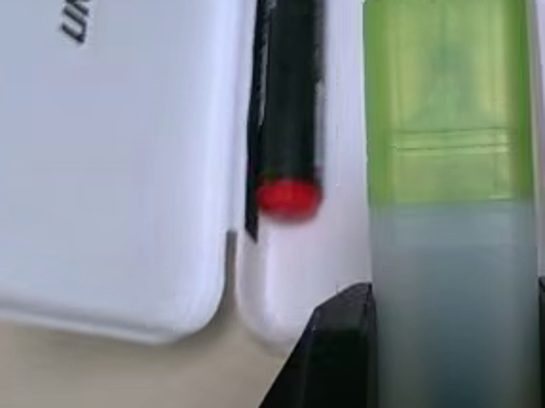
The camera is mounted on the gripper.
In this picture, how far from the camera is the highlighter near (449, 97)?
10.8 centimeters

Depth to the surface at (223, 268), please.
20.5 centimeters

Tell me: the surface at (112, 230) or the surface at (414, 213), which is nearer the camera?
the surface at (414, 213)

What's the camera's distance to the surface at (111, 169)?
19.2 centimeters

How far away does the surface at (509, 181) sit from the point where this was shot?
10.5 centimeters

